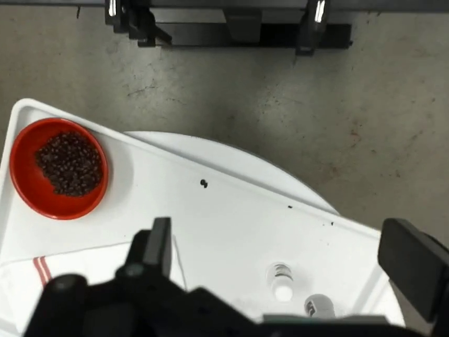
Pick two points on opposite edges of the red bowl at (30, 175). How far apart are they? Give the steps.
True span ≈ 16.2 cm
Opposite edges: (49, 218), (69, 120)
Apparent span = √((69 - 49)² + (218 - 120)²) = 100 px
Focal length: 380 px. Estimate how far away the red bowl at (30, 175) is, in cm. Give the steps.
Distance from the camera = focal length × true span / apparent span = 380 × 16.2 / 100 = 61.6 cm
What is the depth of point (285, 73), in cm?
128.6
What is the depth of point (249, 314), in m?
0.668
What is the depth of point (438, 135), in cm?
126.0
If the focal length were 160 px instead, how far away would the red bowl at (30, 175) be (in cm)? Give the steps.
Distance from the camera = focal length × true span / apparent span = 160 × 16.2 / 100 = 25.9 cm
